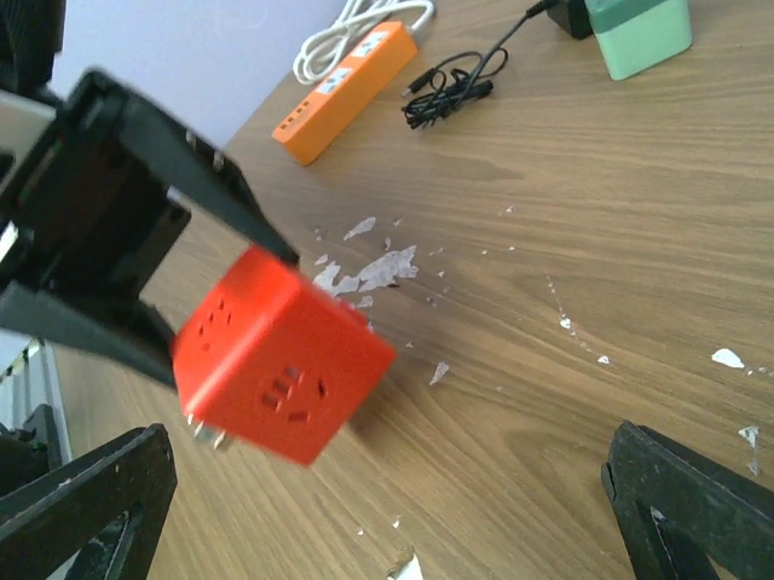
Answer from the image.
If the orange power strip located at 385,51 is tapped gently on its left side as the camera sees it, so it shifts a bit, are the black adapter located at 573,24 and the orange power strip located at 385,51 closer together or further apart afterwards?
A: closer together B: further apart
A
To move the view from the red socket block located at 278,361 over to the black adapter located at 573,24, should the frame pan left or right?
A: right B: left
A
If the camera may only move in a straight line, which of the orange power strip located at 385,51 or the red socket block located at 278,361 is the shorter trip to bump?
A: the orange power strip B: the red socket block
B
Which of the orange power strip located at 385,51 or the red socket block located at 278,361 could the wrist camera touch with a shorter straight move?
A: the orange power strip B: the red socket block
B
